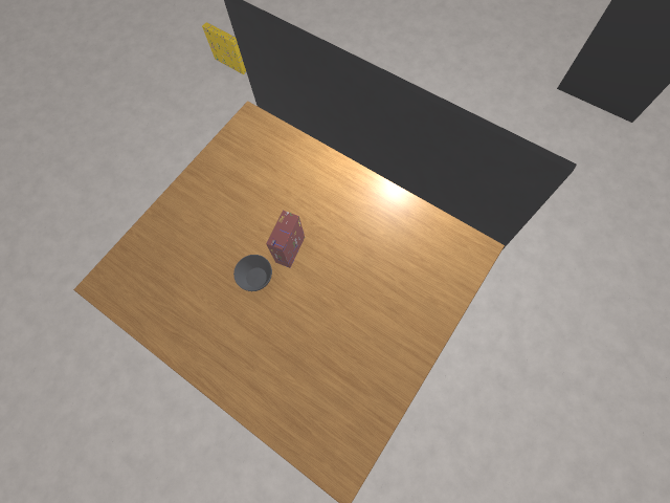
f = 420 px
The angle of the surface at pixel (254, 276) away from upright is 90°.
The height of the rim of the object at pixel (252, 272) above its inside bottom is 1.8 inches.
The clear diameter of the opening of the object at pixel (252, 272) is 3.9 inches.
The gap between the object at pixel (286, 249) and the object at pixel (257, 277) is 0.6 inches.
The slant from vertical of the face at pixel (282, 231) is 90°.
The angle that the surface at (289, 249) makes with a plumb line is 0°.
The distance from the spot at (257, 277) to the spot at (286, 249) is 6.0 inches.
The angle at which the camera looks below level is 69°.
